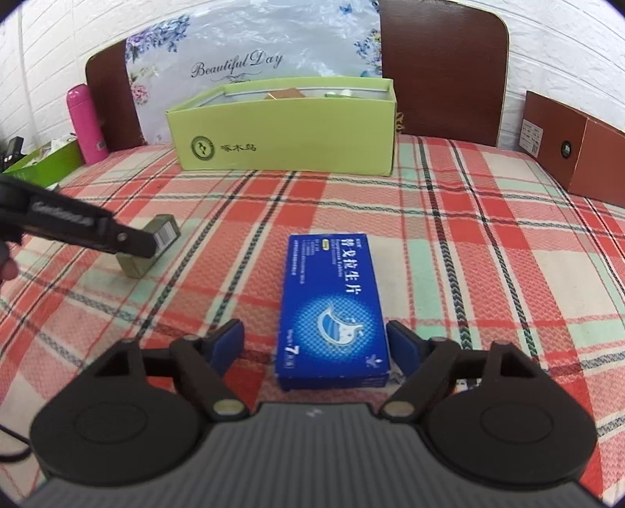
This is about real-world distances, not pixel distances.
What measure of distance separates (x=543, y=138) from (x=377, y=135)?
0.29 metres

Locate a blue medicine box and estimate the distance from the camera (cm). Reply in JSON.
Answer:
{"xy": [334, 313], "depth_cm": 13.9}

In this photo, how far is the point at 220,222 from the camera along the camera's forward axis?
10.05 inches

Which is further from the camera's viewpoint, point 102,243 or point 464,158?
point 464,158

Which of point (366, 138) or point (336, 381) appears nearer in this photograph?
point (336, 381)

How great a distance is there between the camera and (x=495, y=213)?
251 millimetres

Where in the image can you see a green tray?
(43, 162)

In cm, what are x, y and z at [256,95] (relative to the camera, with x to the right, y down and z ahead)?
(-9.2, -25.4, 41.2)

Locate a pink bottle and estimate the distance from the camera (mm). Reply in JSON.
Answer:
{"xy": [86, 123], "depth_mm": 441}

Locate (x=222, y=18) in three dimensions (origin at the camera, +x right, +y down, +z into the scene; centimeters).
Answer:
(-15.1, -38.7, 34.3)

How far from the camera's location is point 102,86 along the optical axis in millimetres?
436

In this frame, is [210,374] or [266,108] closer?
[210,374]

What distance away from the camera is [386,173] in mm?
303

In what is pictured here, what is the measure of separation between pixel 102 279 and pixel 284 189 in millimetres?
201

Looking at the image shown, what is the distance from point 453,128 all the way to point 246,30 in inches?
14.73

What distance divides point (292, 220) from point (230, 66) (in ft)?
1.13

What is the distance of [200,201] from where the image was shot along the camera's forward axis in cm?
28.9

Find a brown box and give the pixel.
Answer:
(574,145)

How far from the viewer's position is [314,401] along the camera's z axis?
0.395 feet

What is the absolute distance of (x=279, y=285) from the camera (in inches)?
7.68

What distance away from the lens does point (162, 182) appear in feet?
1.10
